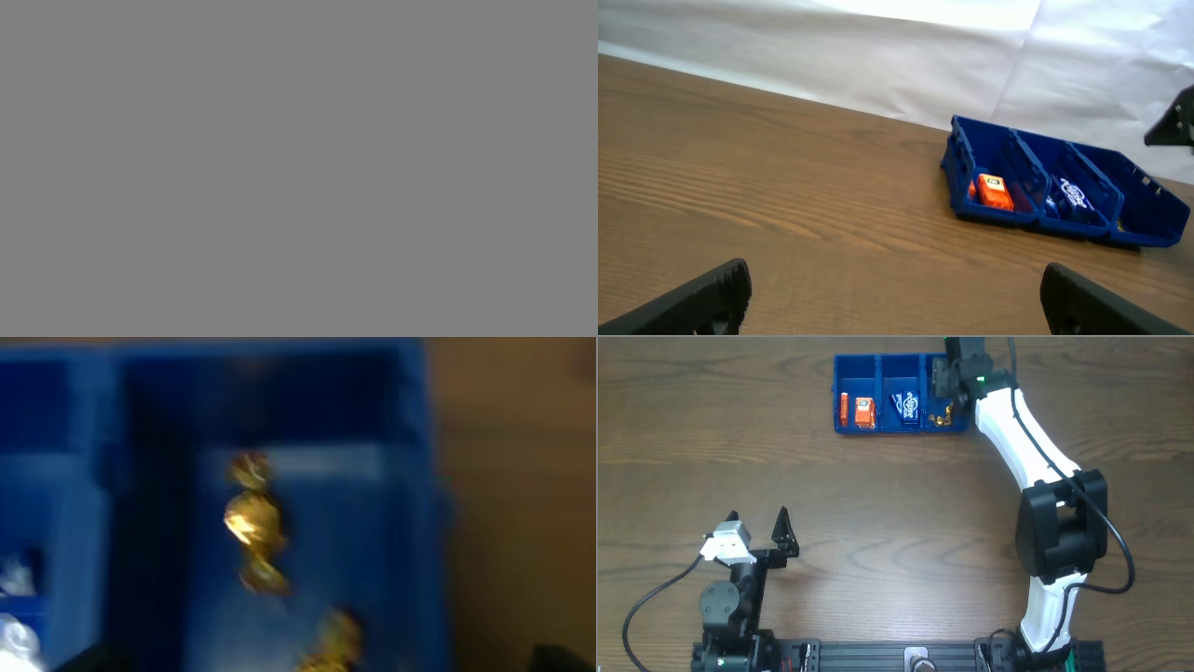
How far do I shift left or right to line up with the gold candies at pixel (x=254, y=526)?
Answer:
Left by 3.6 cm
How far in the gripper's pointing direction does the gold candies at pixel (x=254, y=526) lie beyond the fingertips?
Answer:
~12.2 cm
